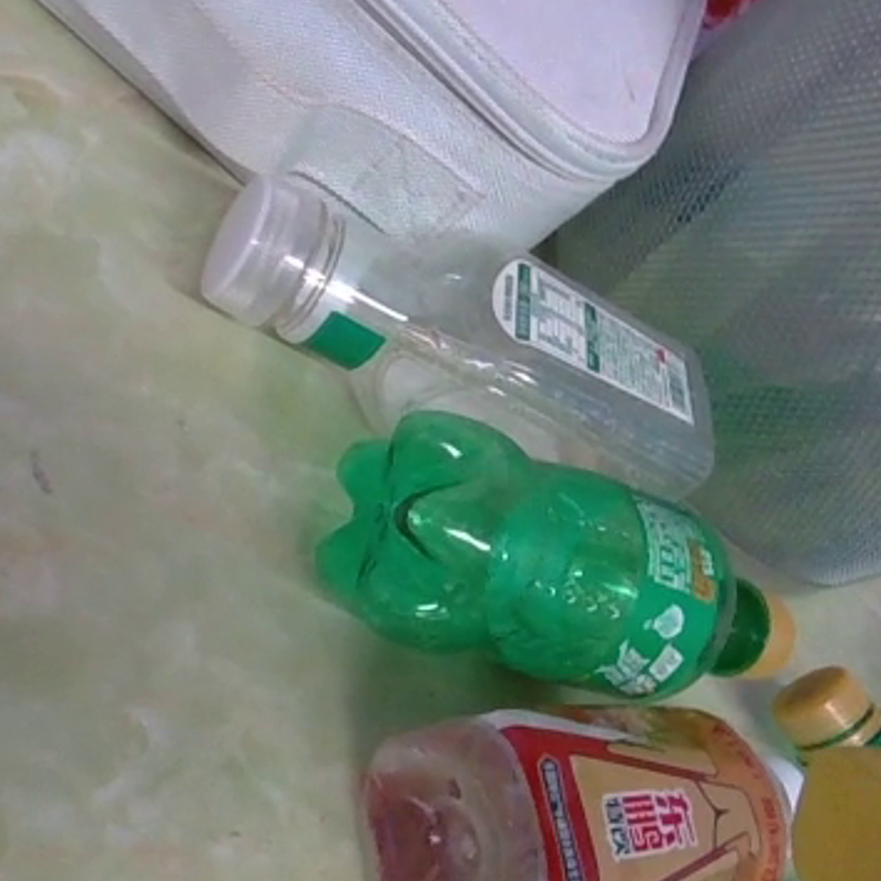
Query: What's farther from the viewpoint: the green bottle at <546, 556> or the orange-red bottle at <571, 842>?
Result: The green bottle is deeper.
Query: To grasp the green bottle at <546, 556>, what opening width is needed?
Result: About 0.055 meters, judging by the image.
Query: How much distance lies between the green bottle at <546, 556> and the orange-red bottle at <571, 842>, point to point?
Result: 0.068 meters
